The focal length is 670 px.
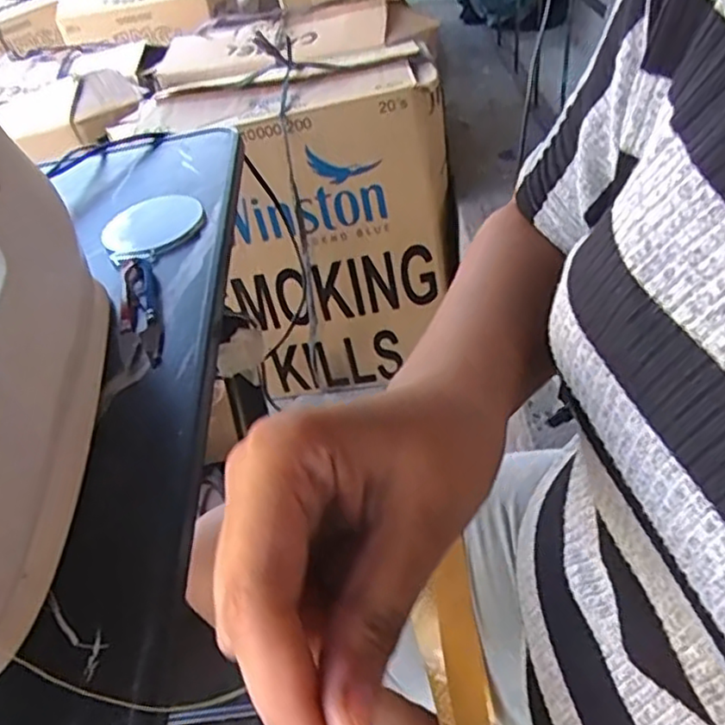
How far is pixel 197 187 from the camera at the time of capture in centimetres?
52.7

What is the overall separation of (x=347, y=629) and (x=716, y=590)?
0.344 feet

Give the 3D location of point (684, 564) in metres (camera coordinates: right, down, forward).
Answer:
(0.095, 0.059, 0.198)

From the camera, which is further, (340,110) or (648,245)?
(340,110)

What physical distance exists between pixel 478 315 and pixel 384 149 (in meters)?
0.820

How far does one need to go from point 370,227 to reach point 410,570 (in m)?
1.001

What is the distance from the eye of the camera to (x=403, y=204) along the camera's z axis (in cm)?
112.3

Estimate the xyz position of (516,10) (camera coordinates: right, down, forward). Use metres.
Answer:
(0.351, -0.799, 1.535)

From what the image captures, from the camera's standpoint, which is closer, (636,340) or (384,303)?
(636,340)

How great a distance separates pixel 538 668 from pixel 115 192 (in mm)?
466

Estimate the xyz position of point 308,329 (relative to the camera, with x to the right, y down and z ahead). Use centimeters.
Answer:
(-10.0, -6.0, 124.1)

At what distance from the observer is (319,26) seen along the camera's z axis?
1240mm

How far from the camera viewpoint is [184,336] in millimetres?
391

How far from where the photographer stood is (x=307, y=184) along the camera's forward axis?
1079 mm

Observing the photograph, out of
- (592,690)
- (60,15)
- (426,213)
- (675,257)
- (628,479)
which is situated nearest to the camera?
(675,257)

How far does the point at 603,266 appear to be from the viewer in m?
0.221

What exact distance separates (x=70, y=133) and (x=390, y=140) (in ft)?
1.844

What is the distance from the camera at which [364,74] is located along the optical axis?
1052mm

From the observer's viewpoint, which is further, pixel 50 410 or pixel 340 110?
pixel 340 110

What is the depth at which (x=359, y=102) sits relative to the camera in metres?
1.007

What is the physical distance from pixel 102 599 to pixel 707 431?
233mm

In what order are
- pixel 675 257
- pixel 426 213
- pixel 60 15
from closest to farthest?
pixel 675 257 → pixel 426 213 → pixel 60 15

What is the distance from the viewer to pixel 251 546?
0.523 feet
